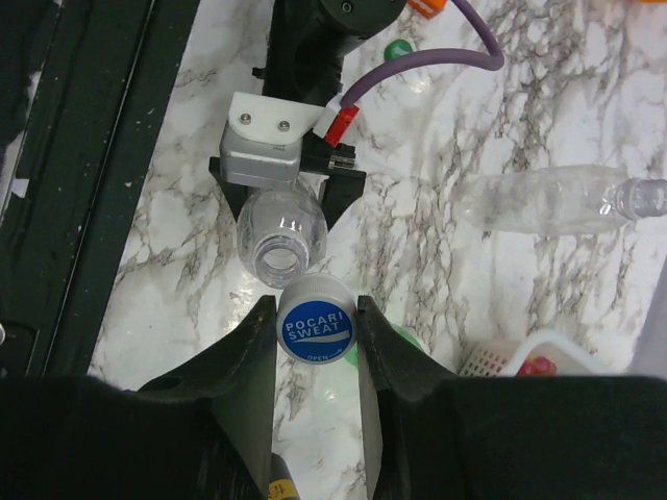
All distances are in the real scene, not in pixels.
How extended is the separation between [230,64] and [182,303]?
0.23 meters

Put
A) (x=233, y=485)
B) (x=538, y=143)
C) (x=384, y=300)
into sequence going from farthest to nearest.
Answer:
(x=538, y=143) → (x=384, y=300) → (x=233, y=485)

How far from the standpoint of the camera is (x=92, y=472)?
0.120 feet

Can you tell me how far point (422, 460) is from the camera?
0.140 ft

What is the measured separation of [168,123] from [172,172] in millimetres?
45

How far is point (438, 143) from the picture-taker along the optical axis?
1.527 feet

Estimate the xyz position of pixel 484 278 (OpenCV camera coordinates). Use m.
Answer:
(0.183, 0.033, 0.506)

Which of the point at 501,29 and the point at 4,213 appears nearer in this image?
the point at 4,213

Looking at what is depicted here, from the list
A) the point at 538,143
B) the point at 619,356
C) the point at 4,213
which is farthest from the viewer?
the point at 619,356

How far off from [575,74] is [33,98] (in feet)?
1.95

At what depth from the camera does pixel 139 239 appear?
38.0cm

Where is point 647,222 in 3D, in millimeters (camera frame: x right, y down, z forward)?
(451, -43, 586)

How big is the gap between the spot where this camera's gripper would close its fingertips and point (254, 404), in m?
0.06

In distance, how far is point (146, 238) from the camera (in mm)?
382

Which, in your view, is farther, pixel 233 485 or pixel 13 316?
pixel 13 316

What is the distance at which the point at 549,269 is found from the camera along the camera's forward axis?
537 mm

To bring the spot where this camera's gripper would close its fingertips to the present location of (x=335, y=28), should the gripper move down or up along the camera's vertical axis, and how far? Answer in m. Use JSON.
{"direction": "up", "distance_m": 0.140}

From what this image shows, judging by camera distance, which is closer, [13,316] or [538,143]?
[13,316]

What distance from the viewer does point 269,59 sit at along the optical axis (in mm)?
290

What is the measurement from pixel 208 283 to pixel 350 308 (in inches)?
11.79

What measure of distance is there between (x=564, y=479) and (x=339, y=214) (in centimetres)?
28.7

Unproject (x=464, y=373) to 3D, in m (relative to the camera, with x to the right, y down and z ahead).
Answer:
(0.157, 0.149, 0.500)

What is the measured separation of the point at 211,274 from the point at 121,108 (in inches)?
6.75

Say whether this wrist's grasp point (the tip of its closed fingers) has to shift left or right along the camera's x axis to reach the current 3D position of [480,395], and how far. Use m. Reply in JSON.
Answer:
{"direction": "right", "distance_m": 0.018}

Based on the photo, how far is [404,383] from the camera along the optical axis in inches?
2.89

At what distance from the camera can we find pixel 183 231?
1.284 ft

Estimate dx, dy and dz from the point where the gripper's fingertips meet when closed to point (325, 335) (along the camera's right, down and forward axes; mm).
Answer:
(3, 9, -11)
